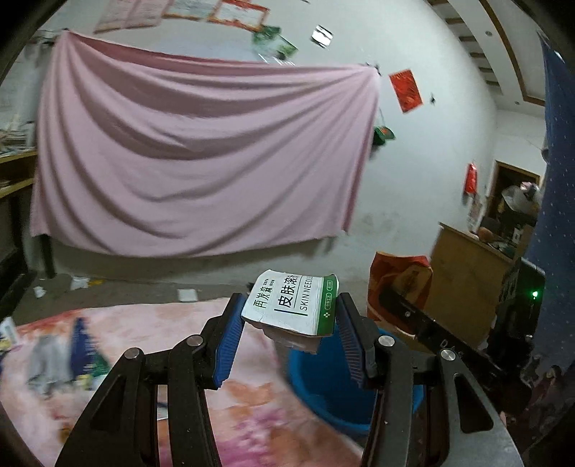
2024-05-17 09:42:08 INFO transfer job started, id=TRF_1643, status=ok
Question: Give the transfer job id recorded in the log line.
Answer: TRF_1643

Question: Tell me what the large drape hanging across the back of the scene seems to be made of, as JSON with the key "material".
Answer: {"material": "fabric"}

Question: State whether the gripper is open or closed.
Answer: Partly open, around an object

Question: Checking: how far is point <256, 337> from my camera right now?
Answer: Approx. 13.1 in.

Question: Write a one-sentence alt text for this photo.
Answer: Two dark gripper fingers hold up a small white and green object with printed text in a room with draped fabric and a patterned cloth.

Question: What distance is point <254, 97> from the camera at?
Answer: Approx. 33.7 in.

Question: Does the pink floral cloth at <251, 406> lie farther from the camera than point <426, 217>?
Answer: Nope.

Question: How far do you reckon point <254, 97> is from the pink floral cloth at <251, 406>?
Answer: Approx. 42.7 in.

